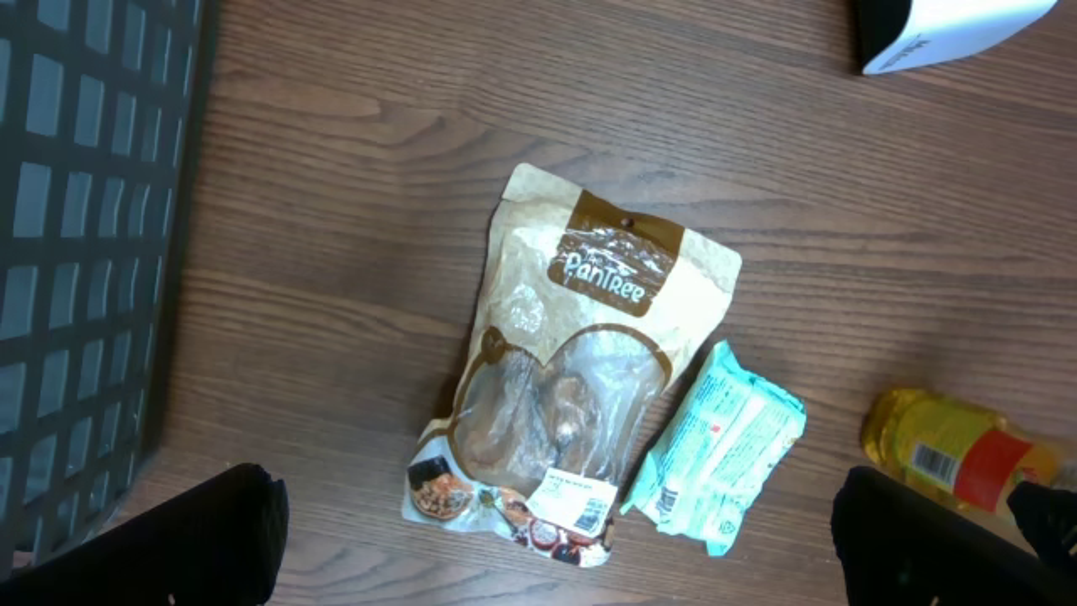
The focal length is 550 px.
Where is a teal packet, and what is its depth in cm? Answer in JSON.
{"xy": [734, 430], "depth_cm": 33.8}
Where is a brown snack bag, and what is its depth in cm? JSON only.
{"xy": [608, 283], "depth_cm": 33.7}
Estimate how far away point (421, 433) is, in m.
0.353
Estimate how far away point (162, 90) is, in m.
0.258
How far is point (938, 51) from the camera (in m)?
0.329
